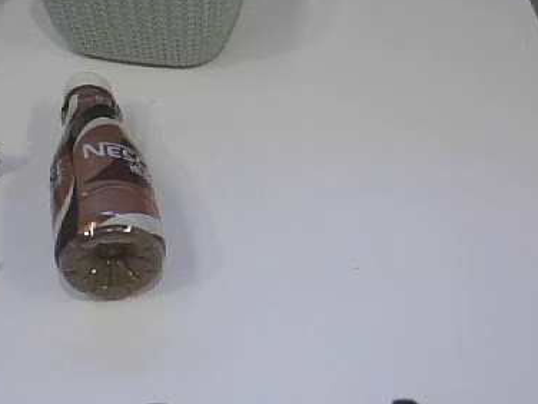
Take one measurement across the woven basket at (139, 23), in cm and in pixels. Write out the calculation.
Physical size ≈ 13.9 cm
Opposite edges: (47, 13), (239, 13)
Size in pixels = 239 - 47 = 192 px
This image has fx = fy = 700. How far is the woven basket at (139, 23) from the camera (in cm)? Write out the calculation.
Depth = focal length * physical size / size in pixels = 700 * 13.9 / 192 = 50.7 cm
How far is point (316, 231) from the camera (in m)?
0.44
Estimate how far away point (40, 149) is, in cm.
47.3
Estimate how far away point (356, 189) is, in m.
0.47
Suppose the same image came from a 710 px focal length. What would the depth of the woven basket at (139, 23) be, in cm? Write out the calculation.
Depth = focal length * physical size / size in pixels = 710 * 13.9 / 192 = 51.4 cm
